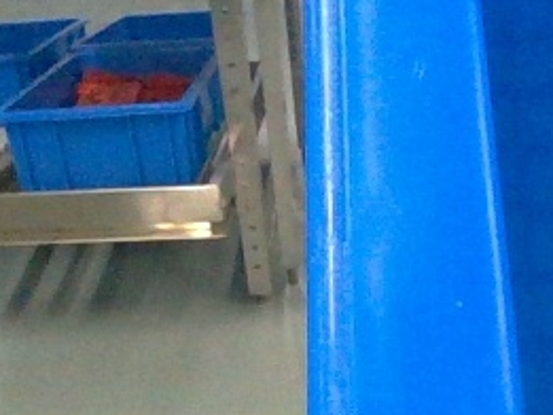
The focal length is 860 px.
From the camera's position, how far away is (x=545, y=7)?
280 millimetres

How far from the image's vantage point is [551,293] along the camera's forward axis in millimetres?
241

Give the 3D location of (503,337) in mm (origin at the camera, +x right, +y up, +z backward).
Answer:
(21, -12, -76)

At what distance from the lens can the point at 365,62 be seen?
93mm

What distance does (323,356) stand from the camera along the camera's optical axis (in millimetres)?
81

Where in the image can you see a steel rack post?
[244, 58]

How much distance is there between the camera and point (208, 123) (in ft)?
5.372

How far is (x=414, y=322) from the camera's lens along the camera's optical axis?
7.8 cm

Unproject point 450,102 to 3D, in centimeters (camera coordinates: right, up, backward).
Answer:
(1.8, 1.1, -8.9)

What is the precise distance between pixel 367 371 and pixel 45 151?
61.09 inches

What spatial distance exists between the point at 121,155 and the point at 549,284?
1.367m

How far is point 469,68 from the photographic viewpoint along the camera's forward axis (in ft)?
0.297

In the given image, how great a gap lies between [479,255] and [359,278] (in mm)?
12

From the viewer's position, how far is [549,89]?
0.268m
